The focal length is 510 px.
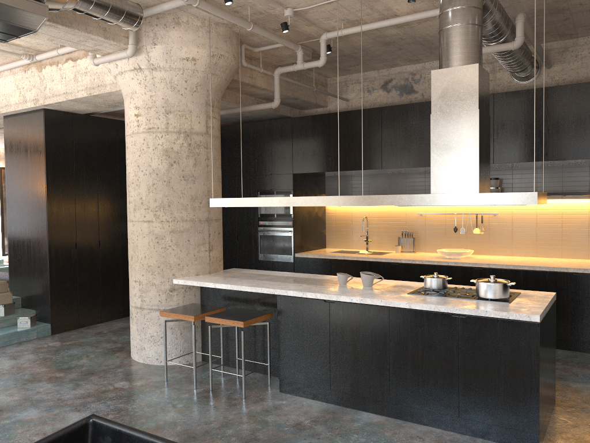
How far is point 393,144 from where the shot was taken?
6.88 meters

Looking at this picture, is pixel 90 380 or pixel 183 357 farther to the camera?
pixel 183 357

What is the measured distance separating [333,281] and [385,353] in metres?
1.15

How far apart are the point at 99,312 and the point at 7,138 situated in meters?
2.80

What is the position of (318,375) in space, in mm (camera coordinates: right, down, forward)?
(208, 1334, 4440)

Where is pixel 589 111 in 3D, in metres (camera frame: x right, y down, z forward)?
(3.25, -1.21, 5.64)

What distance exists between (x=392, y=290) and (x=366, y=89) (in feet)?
15.0

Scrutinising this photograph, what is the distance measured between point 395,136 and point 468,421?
404 centimetres

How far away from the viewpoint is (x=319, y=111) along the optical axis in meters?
8.66

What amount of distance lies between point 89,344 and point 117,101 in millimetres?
3047

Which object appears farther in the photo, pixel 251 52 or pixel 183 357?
pixel 251 52

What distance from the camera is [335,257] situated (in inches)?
294

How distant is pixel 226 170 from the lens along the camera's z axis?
848cm

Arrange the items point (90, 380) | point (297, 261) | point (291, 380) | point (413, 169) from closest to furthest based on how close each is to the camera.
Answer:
point (291, 380), point (90, 380), point (413, 169), point (297, 261)

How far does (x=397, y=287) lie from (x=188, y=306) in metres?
2.10

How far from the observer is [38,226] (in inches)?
272

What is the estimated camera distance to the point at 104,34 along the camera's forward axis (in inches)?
192

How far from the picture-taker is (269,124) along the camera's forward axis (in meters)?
7.97

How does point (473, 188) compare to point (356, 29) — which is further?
point (356, 29)

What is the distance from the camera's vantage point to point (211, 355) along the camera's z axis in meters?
4.74

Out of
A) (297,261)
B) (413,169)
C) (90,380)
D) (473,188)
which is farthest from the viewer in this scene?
(297,261)

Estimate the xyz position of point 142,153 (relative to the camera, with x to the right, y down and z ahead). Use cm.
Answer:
(-164, -73, 549)

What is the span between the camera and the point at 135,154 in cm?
554
